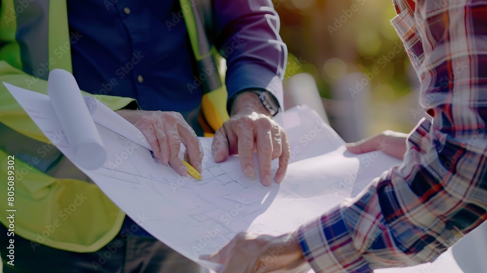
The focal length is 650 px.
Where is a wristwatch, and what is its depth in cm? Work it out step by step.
Position in the image: (268, 101)
Endpoints: (256, 89), (277, 112)
Apparent size = sqrt((277 - 256)^2 + (112 - 89)^2) = 31 px
Real size ≈ 5.5 cm
Depth = focal length * real size / apparent size = 650 * 5.5 / 31 = 115.3 cm
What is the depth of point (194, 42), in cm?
113.2
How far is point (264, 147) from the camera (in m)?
1.050
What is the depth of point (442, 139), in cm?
79.2
